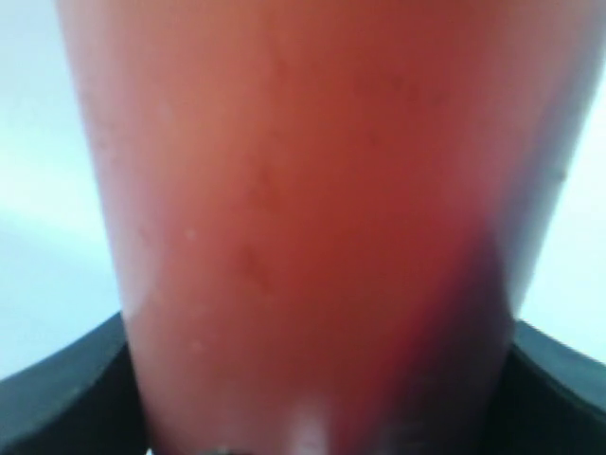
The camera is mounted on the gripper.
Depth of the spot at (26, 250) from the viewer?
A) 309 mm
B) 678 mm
A) 309 mm
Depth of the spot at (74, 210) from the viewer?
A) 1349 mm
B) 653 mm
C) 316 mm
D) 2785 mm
C) 316 mm
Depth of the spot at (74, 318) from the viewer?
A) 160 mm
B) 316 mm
B) 316 mm
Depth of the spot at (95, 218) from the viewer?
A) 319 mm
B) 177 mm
A) 319 mm
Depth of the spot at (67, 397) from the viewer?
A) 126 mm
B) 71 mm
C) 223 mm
B) 71 mm
